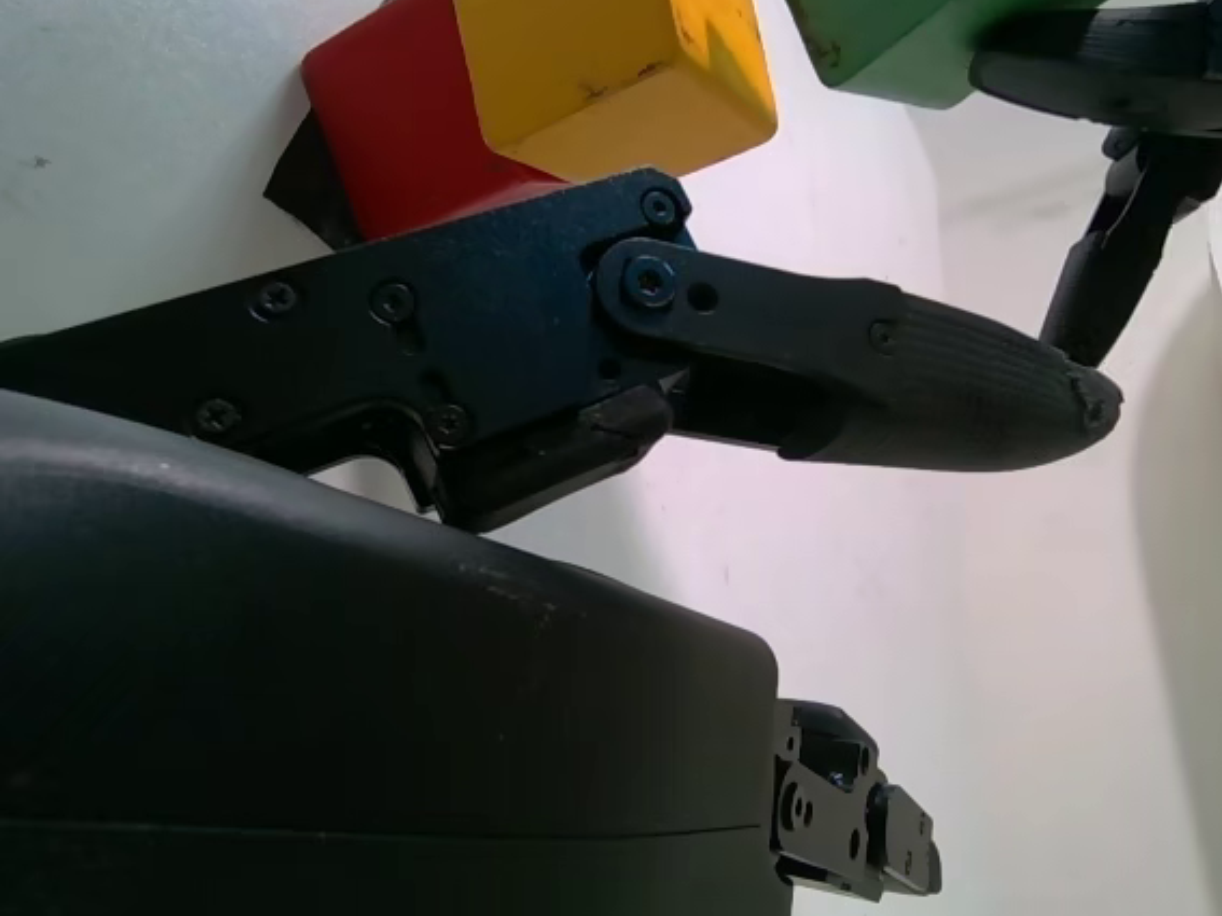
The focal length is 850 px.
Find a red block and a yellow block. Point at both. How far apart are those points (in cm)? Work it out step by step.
Red block: pixel (391, 91), depth ≈ 18.6 cm
Yellow block: pixel (611, 33), depth ≈ 15.7 cm
Difference across the image ≈ 5.2 cm
Depth difference = 18.6 - 15.7 = 2.9 cm
Distance = √(difference across the image² + depth difference²) = √(5.2² + 2.9²) = 6.0 cm
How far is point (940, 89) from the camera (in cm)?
18.7
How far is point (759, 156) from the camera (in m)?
0.437
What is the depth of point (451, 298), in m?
0.083
